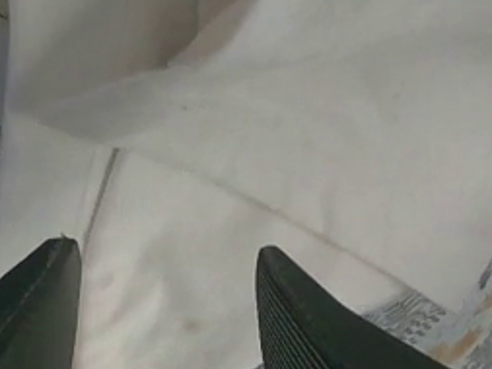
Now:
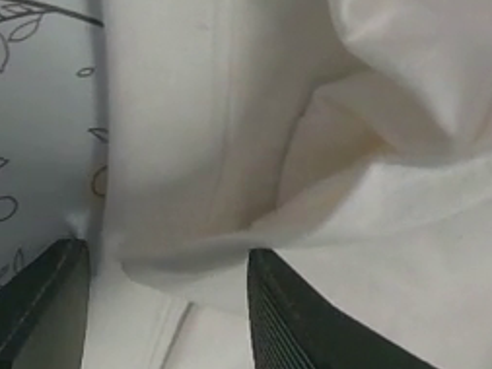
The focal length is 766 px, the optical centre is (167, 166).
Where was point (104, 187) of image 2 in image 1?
[6, 9]
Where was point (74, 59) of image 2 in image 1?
out of view
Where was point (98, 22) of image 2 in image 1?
out of view
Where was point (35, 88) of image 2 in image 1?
out of view
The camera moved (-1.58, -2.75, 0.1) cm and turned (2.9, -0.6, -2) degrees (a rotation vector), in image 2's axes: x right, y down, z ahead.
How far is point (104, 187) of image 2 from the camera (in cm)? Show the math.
In image 1: (6, 9)
Lens distortion: small
Corrected for the turn = (6, 9) rotated by (-2.9, 0.6, 2) degrees = (21, 44)
Parallax in y = 44 - 187 = -143 px
Pixels from centre = 44 - 166 = -122 px
Depth = (focal length * move down - pixels from centre * move ahead) / parallax = (766 * (-2.75) - (-122) * 0.1) / (-143) = (-2106.5 - (-12.2)) / (-143) = -2094.3 / (-143) = 14.6 cm
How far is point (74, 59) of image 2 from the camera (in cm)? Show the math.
In image 1: out of view, so can't triangulate
Depth by eye ≈ 12.4 cm
